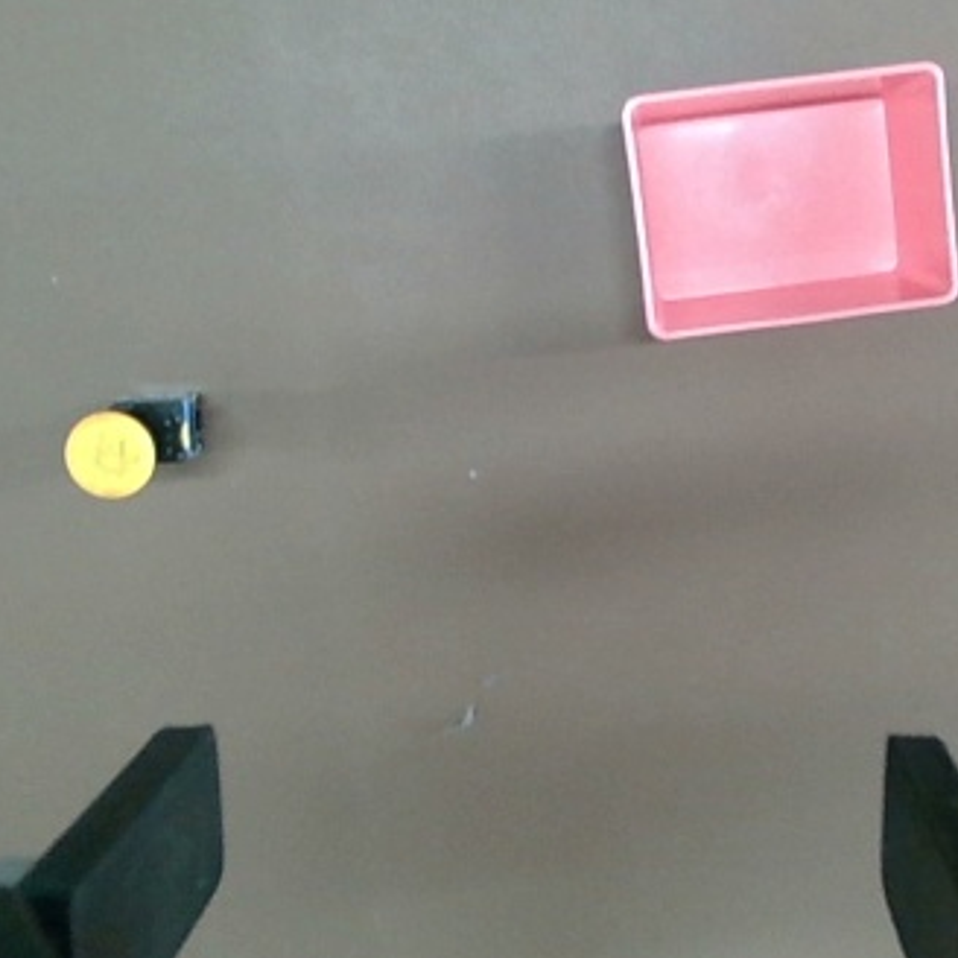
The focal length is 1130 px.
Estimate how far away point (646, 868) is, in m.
0.62
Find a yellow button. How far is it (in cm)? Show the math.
Pixel: (109, 448)
Edges: (65, 455), (156, 455)
Span in pixels = 156 − 65 = 91 px
Physical span ≈ 3.9 cm
Depth = focal length × physical span ÷ span in pixels = 1130 × 3.9 ÷ 91 = 48.4 cm
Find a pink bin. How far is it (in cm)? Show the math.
Pixel: (790, 200)
Edges: (638, 219), (948, 183)
Span in pixels = √((948 − 638)² + (219 − 183)²) = 312 px
Physical span ≈ 15.2 cm
Depth = focal length × physical span ÷ span in pixels = 1130 × 15.2 ÷ 312 = 55.1 cm
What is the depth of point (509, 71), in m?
0.56
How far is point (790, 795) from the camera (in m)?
0.62
